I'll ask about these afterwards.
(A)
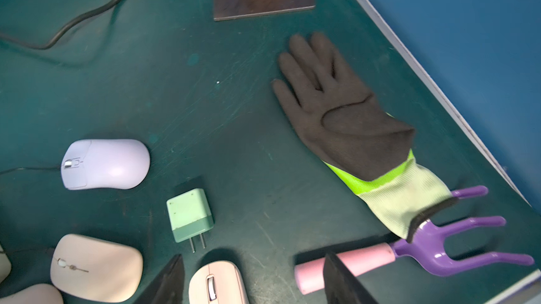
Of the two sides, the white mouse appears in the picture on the left.
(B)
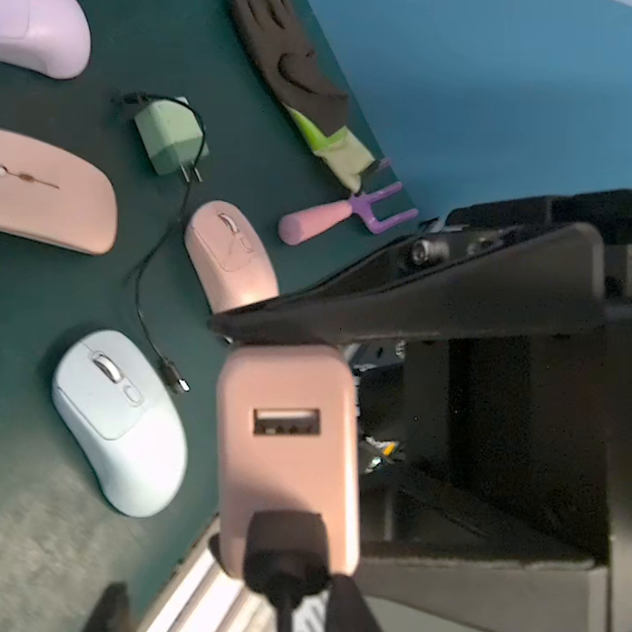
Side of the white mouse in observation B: left.
